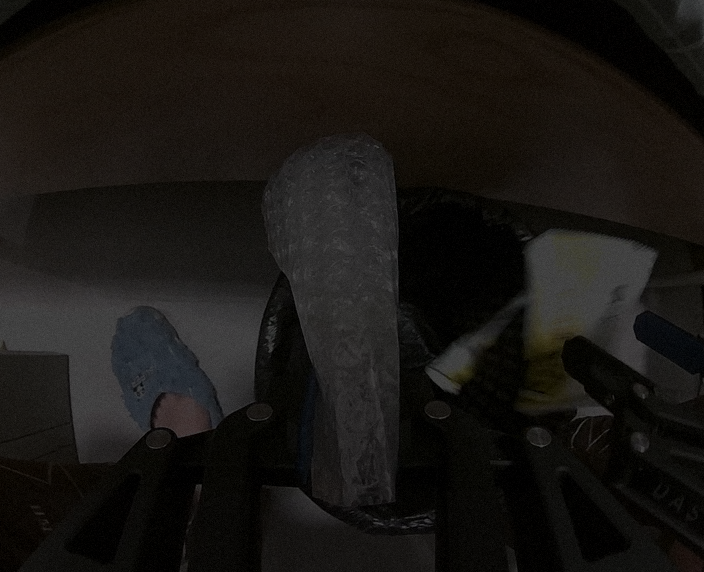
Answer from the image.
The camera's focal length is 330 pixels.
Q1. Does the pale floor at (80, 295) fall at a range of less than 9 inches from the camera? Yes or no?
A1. no

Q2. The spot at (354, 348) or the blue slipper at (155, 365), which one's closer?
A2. the spot at (354, 348)

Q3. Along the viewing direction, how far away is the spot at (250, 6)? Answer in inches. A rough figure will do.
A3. 3 inches

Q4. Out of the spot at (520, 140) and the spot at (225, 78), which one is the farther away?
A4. the spot at (520, 140)

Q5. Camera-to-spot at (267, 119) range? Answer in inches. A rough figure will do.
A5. 6 inches

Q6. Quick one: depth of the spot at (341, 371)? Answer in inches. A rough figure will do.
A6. 3 inches

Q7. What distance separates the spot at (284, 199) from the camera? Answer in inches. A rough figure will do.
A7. 5 inches

